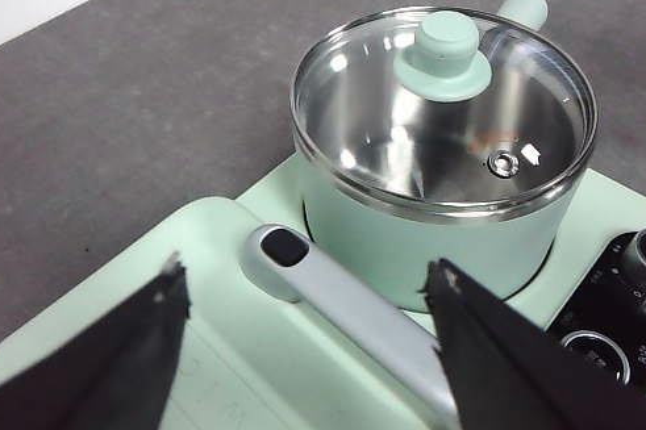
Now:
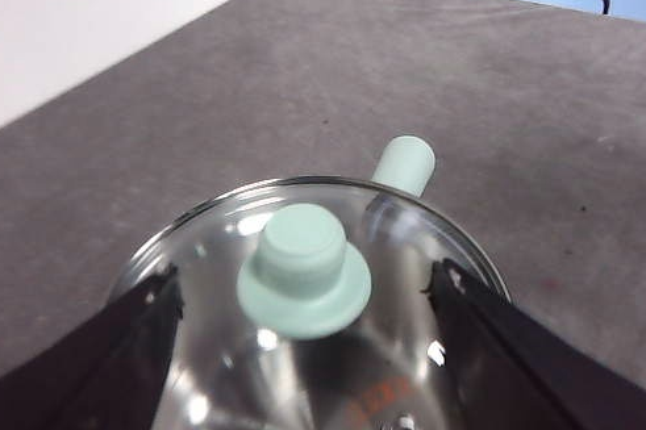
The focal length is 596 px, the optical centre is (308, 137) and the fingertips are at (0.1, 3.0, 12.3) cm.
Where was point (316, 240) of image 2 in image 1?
[459, 32]
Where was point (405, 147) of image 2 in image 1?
out of view
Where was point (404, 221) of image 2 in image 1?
[517, 51]
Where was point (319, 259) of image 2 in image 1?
[458, 47]
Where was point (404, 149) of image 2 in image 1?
out of view
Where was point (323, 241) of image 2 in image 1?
[463, 34]
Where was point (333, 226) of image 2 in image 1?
[471, 27]
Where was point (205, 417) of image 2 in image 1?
[350, 165]
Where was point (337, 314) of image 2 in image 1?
[464, 90]
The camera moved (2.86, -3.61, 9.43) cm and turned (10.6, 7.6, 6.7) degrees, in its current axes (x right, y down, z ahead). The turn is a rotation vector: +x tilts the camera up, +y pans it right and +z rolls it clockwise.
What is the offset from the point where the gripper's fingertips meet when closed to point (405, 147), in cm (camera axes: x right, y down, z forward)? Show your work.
Match in image 1: out of view, so can't triangulate
Estimated depth ≈ 35.3 cm
Right of the camera = (x - centre x) × depth / focal length = (405 - 308) × 35.3 / 596 = 5.7 cm
Down from the camera = (y - centre y) × depth / focal length = (147 - 137) × 35.3 / 596 = 0.6 cm
Offset = (right, down, depth) - fingertips = (5.7, 0.6, 35.3) - (0.1, 3.0, 12.3) = (5.6, -2.4, 23.0) cm
Is that point where the fingertips would close? no
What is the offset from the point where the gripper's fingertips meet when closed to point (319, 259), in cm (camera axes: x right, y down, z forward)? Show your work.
Match in image 1: (458, 47)
Lens distortion: small
Corrected for the turn = (458, 47) rotated by (-10.6, -7.6, -6.7) degrees = (370, 147)
Shift in y = 147 - 259 = -112 px
Pixels from centre = 147 - 137 = 10 px
Depth = (focal length × move down - pixels from centre × move ahead) / shift = (596 × (-3.61) - 10 × 9.43) / (-112) = (-2151.56 - 94.3) / (-112) = -2245.86 / (-112) = 20.1 cm
Right of the camera = (x - centre x) × depth / focal length = (319 - 308) × 20.1 / 596 = 0.4 cm
Down from the camera = (y - centre y) × depth / focal length = (259 - 137) × 20.1 / 596 = 4.1 cm
Offset = (right, down, depth) - fingertips = (0.4, 4.1, 20.1) - (0.1, 3.0, 12.3) = (0.3, 1.1, 7.8) cm
Is that point where the fingertips would close? no
